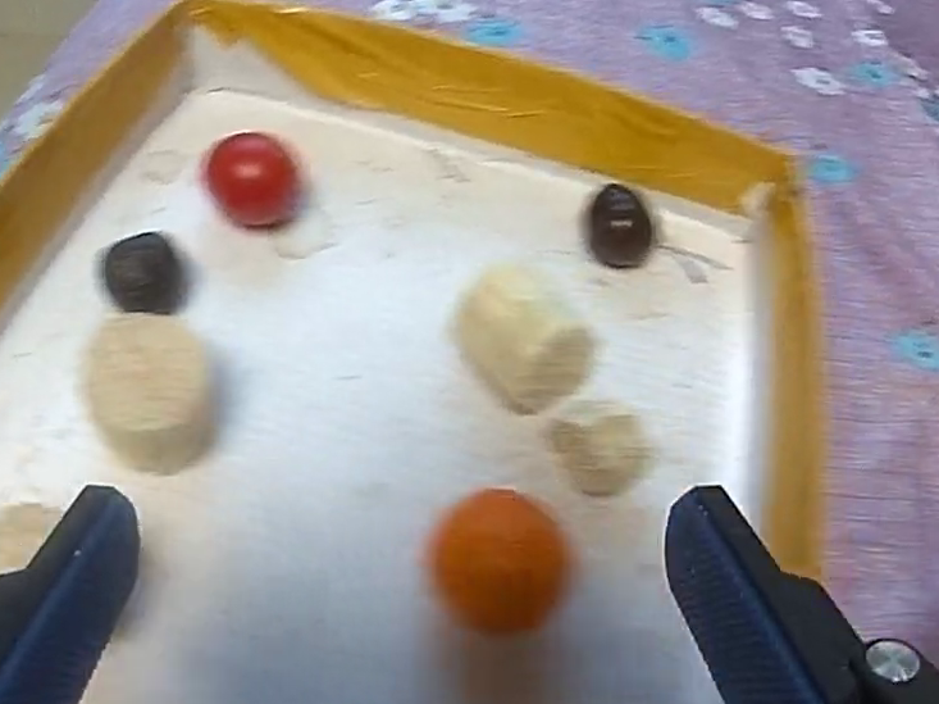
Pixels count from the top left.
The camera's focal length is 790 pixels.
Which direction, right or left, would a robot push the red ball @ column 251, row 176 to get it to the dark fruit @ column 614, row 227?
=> right
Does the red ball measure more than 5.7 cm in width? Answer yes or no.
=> no
